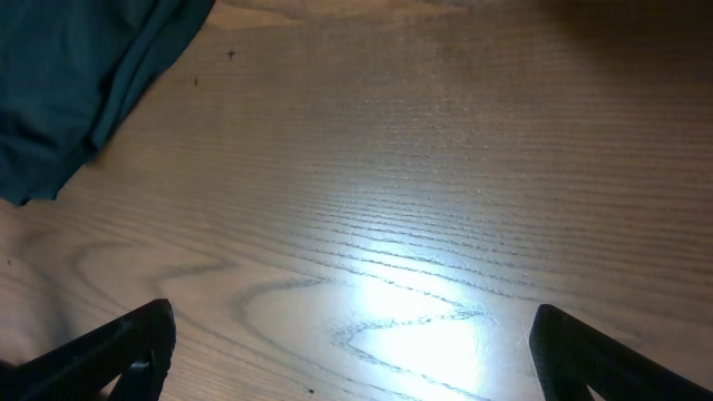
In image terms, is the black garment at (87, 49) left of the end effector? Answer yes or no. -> yes
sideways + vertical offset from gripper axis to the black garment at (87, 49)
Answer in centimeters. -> left 21.8 centimeters / up 6.1 centimeters
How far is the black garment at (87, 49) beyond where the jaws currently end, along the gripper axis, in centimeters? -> 24.2 centimeters
